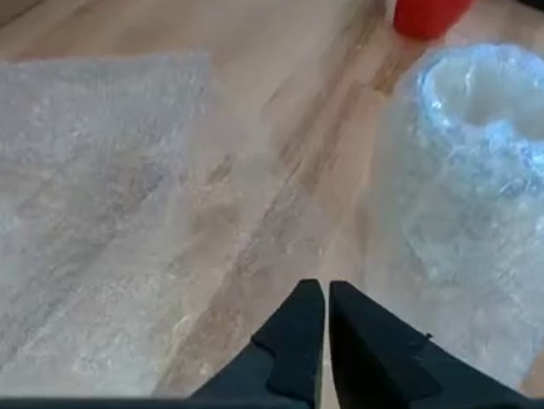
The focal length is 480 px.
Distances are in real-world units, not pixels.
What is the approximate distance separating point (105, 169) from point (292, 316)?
0.256 meters

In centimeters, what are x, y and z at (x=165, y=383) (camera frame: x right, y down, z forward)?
(-5.4, 9.2, 24.2)

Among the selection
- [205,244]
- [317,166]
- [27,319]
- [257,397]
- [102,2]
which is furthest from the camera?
[102,2]

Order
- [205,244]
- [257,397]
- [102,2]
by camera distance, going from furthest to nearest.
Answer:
[102,2] > [205,244] > [257,397]

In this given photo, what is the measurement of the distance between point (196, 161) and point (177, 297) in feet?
0.321

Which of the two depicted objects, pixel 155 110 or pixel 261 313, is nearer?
pixel 261 313

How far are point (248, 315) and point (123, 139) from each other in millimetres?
148

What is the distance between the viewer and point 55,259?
0.272m

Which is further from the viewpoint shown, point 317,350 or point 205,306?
point 205,306

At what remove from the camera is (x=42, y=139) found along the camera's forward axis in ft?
1.037

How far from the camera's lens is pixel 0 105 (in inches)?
12.87

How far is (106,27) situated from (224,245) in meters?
0.216

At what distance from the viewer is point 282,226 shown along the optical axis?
30.4 centimetres

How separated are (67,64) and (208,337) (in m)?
0.231

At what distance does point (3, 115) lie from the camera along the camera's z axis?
1.058ft

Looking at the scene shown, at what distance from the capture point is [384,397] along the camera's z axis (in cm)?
6.5

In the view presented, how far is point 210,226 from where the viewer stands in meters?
0.297

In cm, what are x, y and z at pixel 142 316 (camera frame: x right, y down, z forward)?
(-7.1, 6.1, 25.9)

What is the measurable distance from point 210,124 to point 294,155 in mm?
64

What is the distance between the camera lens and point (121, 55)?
369 millimetres

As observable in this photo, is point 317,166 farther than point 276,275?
Yes

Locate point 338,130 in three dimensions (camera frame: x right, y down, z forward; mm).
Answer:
(50, -55, 358)

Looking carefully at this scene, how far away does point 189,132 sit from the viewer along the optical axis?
1.104 ft
